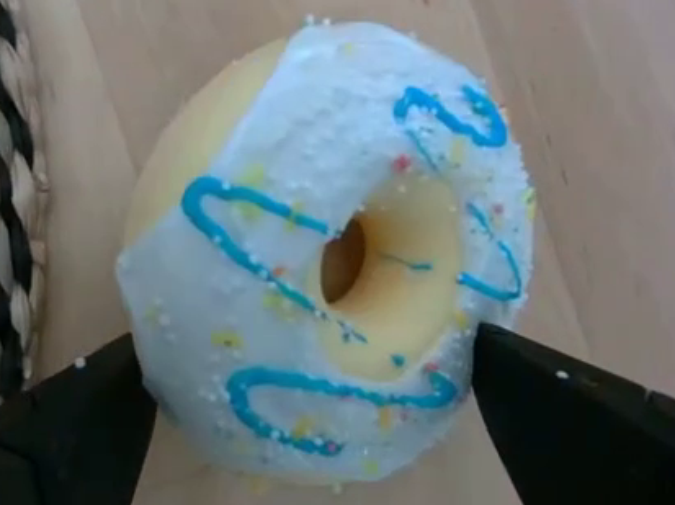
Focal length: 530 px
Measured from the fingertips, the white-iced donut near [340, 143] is 46 mm away.
